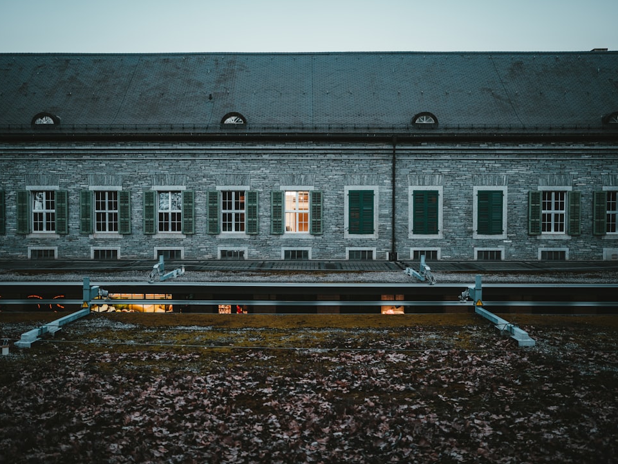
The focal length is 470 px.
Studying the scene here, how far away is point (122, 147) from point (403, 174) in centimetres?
1160

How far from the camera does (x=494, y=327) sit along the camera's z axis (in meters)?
10.1

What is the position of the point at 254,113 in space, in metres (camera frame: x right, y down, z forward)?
(-2.34, -5.10, 20.29)

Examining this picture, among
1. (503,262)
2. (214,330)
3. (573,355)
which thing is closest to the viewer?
(573,355)

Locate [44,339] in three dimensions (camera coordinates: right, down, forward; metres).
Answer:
(-5.12, 2.08, 9.08)

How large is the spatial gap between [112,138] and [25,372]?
1394cm

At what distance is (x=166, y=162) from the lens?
19390 millimetres

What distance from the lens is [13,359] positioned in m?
7.93

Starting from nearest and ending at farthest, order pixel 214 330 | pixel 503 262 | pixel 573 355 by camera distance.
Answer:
1. pixel 573 355
2. pixel 214 330
3. pixel 503 262

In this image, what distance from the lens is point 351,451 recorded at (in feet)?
17.0

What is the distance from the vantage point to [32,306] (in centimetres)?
1209

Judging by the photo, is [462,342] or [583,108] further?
[583,108]

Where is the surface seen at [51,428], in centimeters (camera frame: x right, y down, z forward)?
(-305, 232, 554)

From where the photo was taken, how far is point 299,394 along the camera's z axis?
6674mm

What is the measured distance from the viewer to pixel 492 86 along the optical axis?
859 inches

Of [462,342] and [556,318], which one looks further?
[556,318]

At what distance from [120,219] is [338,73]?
12.1 m

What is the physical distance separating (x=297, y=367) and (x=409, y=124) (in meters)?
14.5

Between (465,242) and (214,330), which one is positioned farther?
(465,242)

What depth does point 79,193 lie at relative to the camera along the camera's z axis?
63.7 feet

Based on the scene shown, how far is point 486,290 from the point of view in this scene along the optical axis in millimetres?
11869

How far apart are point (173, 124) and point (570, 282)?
1554cm

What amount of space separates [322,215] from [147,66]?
468 inches
